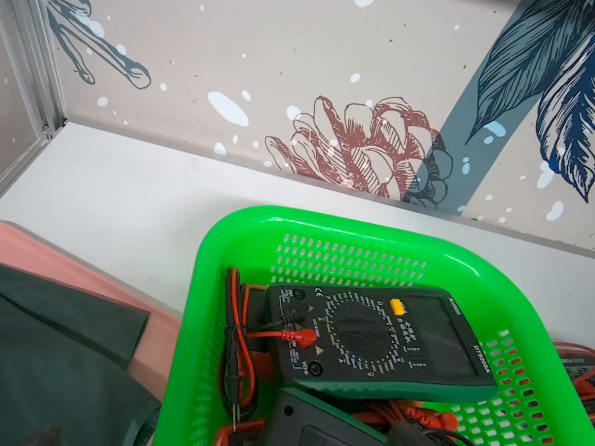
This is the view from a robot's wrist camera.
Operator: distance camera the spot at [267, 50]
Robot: 43.6 cm.
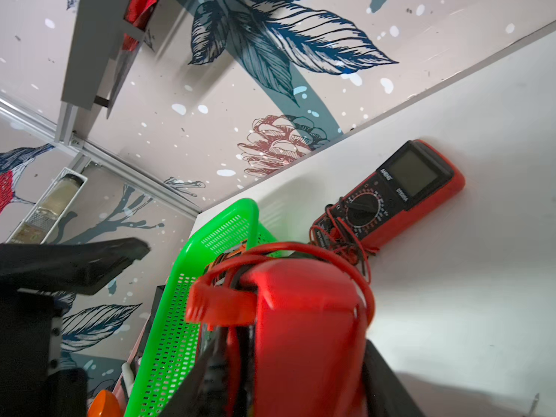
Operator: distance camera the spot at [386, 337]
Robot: 26.5 cm.
